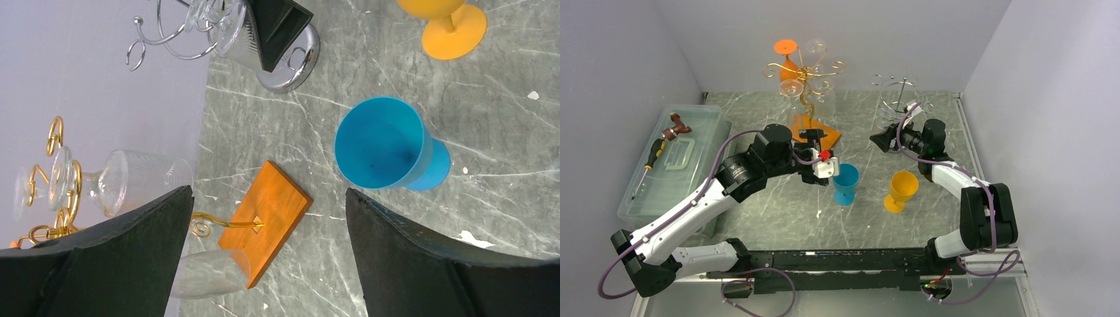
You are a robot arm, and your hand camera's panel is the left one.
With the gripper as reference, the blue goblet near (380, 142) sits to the right.
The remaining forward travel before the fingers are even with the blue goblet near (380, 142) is 0.142 m.
